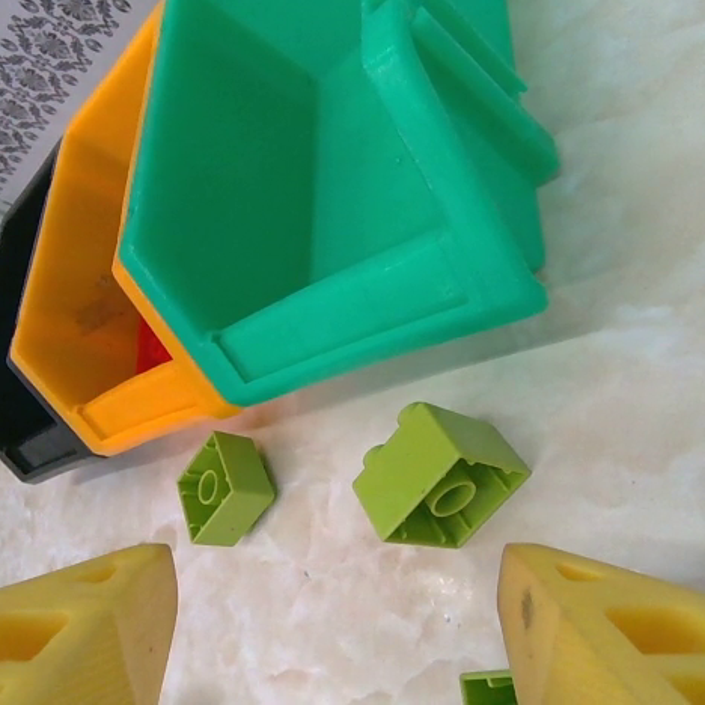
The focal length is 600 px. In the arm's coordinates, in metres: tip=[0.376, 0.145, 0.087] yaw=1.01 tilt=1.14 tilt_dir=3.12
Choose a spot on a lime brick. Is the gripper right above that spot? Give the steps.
Lime brick: pixel (440, 475)
Going straight down, the gripper lands at: (578, 590)
Gap right in the image ≈ -0.012 m
Gap up in the image ≈ 0.025 m
Image right, in the arm's axes = (cos(yaw), sin(yaw)) = (cos(1.01), sin(1.01)) = (0.532, 0.847)
Image up, in the arm's axes = (-sin(yaw), cos(yaw)) = (-0.847, 0.532)
Move = gap right × image right + gap up × image up = -0.012 × (0.532, 0.847) + 0.025 × (-0.847, 0.532) = (-0.028, 0.003) m
New position = tip + move = (0.376, 0.145) + (-0.028, 0.003) = (0.348, 0.148) m
Length of the move = √((-0.028)² + 0.003²) = 0.028 m
Lined up (within 0.02 m)? 0.028 ≥ 0.02, so no
